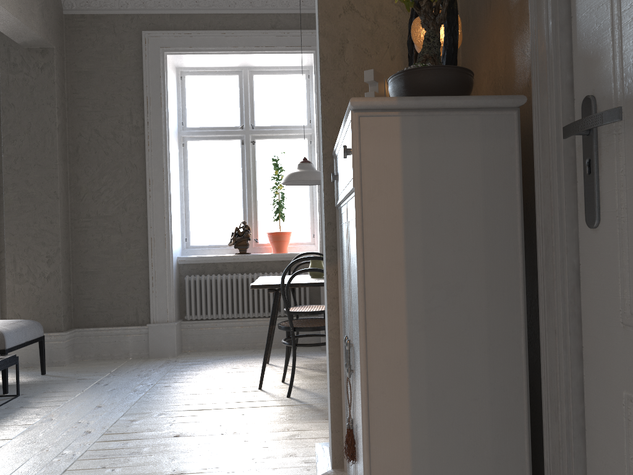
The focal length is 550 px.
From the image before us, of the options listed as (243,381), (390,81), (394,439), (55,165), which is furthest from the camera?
(55,165)

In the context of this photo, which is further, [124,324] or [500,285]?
[124,324]

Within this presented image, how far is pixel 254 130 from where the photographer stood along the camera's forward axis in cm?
544

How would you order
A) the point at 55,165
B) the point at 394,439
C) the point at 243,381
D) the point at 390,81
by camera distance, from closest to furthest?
the point at 394,439, the point at 390,81, the point at 243,381, the point at 55,165

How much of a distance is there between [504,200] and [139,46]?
477cm

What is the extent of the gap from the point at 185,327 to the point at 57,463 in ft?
8.64

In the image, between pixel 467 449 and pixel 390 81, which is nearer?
pixel 467 449

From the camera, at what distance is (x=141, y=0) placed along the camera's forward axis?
4981 millimetres

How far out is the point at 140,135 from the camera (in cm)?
501

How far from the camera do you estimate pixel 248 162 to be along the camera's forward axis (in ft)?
17.8

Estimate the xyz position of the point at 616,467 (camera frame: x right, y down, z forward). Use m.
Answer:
(0.46, 0.38, 0.91)

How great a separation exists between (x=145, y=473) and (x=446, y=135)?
6.98 ft

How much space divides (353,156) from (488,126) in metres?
0.28

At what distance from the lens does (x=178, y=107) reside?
5.40 metres

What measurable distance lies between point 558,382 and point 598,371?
95 millimetres

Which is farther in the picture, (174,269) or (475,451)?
(174,269)

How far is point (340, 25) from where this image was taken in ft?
5.72

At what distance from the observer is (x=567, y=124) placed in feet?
3.32

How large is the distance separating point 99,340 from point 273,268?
5.54 ft

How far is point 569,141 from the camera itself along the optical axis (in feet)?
3.32

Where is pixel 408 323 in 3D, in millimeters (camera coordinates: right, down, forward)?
(136, 171, 1096)

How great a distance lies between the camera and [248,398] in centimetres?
357

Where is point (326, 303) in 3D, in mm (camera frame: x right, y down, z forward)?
(-46, 215, 1791)
